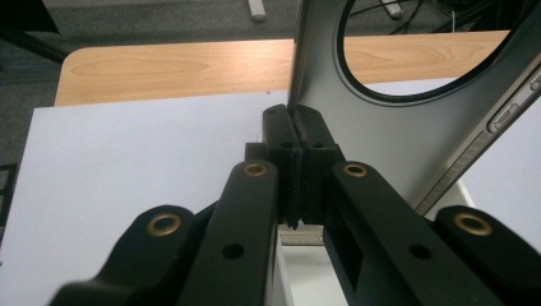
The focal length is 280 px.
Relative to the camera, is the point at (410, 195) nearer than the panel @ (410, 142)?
no
